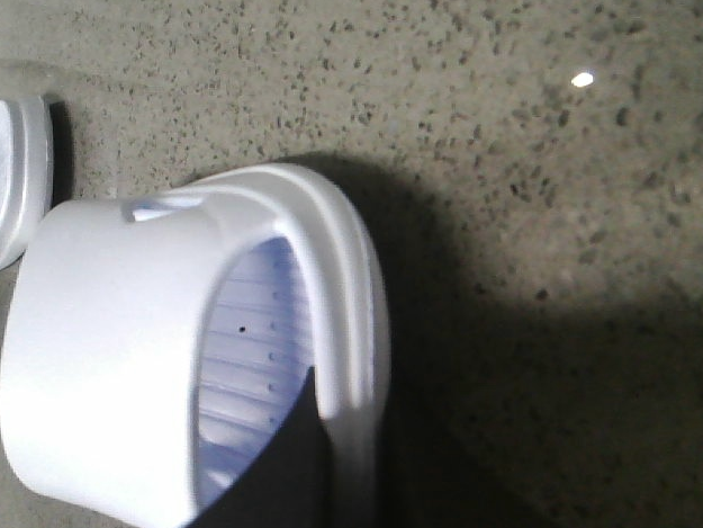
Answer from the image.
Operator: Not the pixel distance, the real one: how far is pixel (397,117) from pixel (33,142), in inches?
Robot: approximately 9.2 in
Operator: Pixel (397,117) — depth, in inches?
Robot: approximately 5.3 in
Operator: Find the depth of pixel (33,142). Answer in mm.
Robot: approximately 287 mm
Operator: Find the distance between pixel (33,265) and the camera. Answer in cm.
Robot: approximately 15.5 cm
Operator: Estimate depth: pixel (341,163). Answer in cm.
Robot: approximately 14.9 cm
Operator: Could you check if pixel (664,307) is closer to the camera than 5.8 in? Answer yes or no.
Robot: yes
